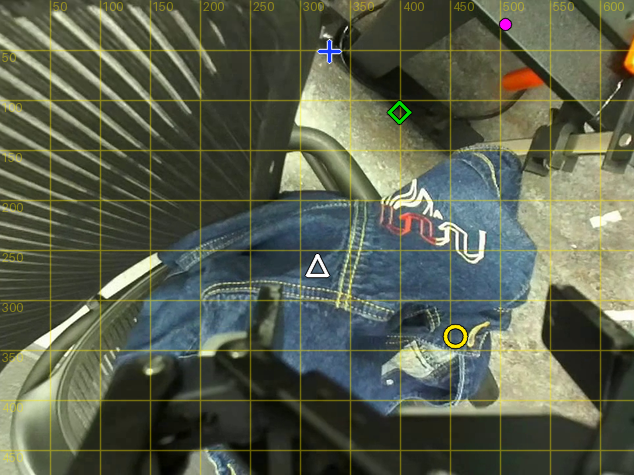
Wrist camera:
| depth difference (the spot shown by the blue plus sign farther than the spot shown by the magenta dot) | 0.694 meters |
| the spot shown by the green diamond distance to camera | 1.051 meters |
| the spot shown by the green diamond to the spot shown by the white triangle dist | 0.803 meters |
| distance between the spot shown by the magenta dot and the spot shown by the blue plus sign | 0.745 meters |
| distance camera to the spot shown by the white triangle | 0.325 meters |
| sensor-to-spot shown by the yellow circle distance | 0.398 meters |
